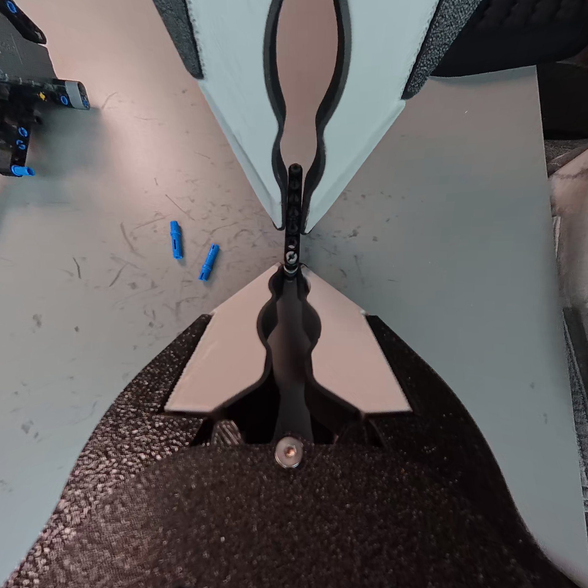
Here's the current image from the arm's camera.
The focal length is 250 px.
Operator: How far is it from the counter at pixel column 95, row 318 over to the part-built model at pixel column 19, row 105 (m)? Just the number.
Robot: 0.134
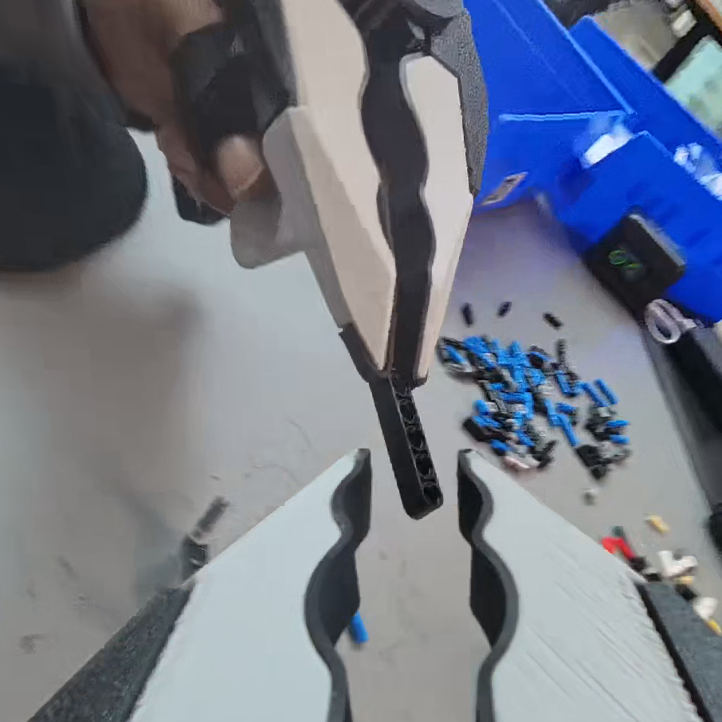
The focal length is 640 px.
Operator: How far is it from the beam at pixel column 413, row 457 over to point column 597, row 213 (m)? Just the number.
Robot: 0.551
